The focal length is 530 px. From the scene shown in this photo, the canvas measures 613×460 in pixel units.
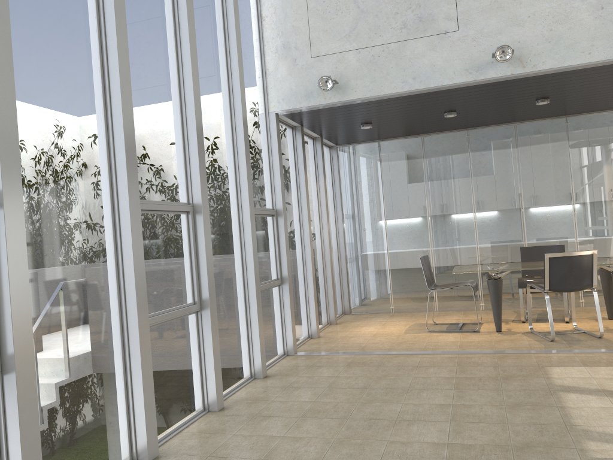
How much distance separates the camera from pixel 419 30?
5392 millimetres

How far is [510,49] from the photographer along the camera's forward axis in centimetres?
492

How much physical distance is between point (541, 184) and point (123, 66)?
6242 mm

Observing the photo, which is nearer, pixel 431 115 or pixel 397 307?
pixel 431 115

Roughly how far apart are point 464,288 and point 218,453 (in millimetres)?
5500

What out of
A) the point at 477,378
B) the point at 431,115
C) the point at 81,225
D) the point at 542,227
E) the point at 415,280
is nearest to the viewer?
the point at 81,225

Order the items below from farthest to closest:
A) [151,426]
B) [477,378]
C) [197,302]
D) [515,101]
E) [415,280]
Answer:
[415,280], [515,101], [477,378], [197,302], [151,426]

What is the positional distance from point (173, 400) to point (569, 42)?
468 cm

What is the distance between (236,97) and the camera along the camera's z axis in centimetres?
502

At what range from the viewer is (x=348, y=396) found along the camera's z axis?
13.9 feet

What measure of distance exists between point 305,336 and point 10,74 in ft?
15.9

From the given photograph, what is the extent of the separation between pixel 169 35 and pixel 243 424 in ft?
9.70

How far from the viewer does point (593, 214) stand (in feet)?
24.3

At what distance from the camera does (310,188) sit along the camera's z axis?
7357 millimetres

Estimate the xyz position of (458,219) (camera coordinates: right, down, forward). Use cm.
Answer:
(228, -16, 794)

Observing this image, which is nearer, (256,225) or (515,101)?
(256,225)

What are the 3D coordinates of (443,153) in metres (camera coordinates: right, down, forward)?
(2.07, -1.15, 8.01)

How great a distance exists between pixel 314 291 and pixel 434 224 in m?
2.43

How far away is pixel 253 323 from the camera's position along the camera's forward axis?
499cm

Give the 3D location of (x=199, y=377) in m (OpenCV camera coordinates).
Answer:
(-0.83, 1.14, 4.11)

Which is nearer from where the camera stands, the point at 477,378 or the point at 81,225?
the point at 81,225

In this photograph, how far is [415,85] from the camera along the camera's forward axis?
541 cm

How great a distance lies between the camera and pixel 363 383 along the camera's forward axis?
4.57 m
